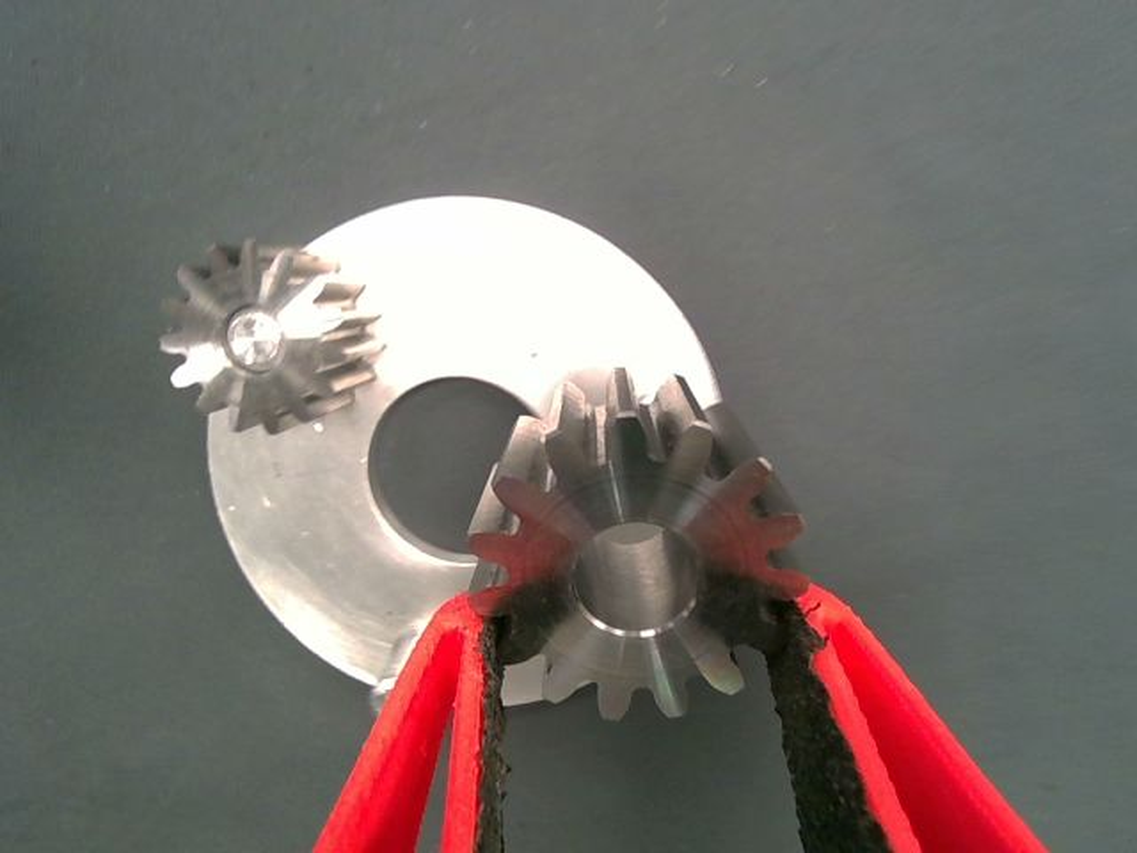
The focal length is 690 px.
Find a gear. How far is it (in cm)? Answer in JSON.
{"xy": [270, 333], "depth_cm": 15.0}
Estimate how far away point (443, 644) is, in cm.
7.9
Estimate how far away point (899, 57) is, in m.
0.161
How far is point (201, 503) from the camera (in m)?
0.192
